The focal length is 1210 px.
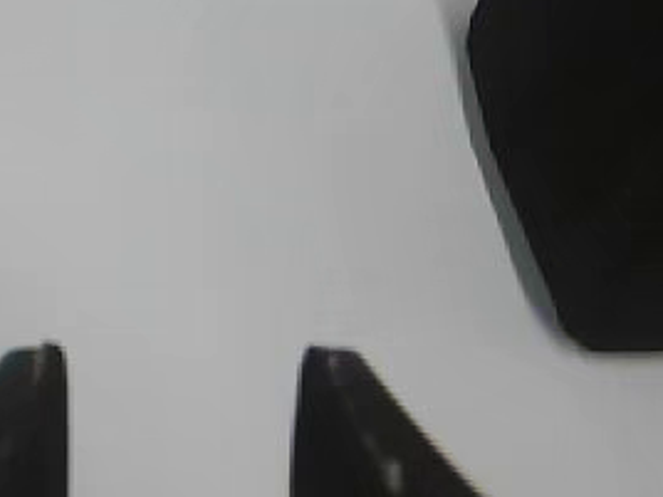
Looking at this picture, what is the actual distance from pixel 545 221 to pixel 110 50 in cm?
13.9

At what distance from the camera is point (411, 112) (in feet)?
1.217

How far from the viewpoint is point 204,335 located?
0.317 meters

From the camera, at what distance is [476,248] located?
34.6 cm

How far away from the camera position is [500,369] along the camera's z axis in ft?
1.069

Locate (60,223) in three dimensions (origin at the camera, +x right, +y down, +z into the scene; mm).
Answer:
(-74, -6, 330)

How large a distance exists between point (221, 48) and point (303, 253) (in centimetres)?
8.0

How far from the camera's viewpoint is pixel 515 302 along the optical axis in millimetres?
338

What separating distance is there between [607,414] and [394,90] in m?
0.113

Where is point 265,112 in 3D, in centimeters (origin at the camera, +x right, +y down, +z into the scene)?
(-1.9, -4.1, 36.3)

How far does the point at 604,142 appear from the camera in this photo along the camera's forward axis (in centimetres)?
32.1

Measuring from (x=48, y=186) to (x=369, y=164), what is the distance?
0.094 meters

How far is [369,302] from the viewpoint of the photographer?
33.1cm

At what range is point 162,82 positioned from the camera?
0.365 m

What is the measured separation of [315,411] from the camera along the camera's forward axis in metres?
0.108

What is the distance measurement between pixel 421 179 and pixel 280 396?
3.23 inches

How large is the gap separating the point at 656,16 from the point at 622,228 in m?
0.054

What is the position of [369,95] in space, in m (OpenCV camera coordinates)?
(0.012, -0.047, 0.373)
